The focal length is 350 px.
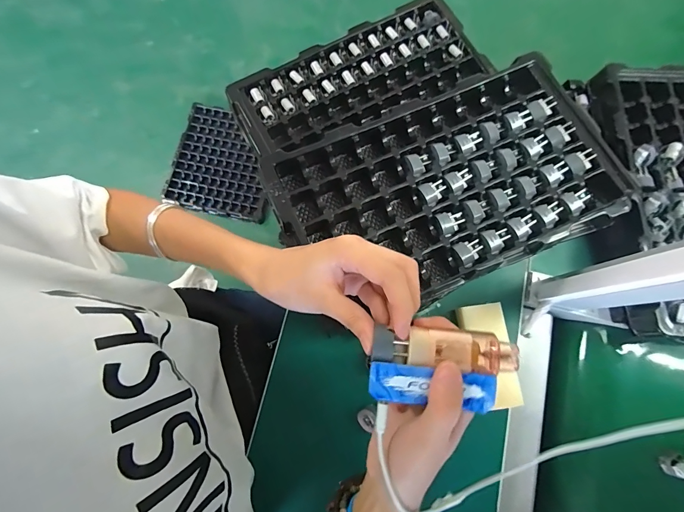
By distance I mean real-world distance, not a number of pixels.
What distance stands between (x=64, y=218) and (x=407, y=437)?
31.1cm

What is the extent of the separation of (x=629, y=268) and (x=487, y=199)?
140mm

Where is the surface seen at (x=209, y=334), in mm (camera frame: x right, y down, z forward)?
(-155, 91, 407)

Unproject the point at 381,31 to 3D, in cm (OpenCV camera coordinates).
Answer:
(5.9, -33.6, 52.2)

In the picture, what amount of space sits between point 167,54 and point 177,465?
5.637 ft

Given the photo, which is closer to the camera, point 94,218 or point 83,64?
point 94,218

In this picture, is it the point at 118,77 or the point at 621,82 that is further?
the point at 118,77

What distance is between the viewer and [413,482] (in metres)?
0.227

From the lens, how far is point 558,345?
0.558 metres

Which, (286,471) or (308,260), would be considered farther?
(286,471)

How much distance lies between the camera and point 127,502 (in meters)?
0.202

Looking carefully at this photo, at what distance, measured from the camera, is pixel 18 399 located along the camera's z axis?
0.177m

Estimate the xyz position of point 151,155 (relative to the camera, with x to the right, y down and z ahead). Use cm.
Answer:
(-80.4, -42.5, 146.8)

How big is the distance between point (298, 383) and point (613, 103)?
1.831ft

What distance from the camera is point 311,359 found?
444 millimetres

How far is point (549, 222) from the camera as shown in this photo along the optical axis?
366mm

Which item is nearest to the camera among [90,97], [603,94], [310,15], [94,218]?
[94,218]

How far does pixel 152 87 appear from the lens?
146.4 cm

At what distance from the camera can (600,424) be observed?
0.473 metres

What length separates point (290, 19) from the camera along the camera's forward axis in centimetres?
175.6

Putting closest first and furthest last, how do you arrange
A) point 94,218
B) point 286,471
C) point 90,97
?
point 94,218 → point 286,471 → point 90,97

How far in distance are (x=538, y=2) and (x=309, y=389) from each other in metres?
2.143

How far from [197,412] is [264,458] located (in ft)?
0.459
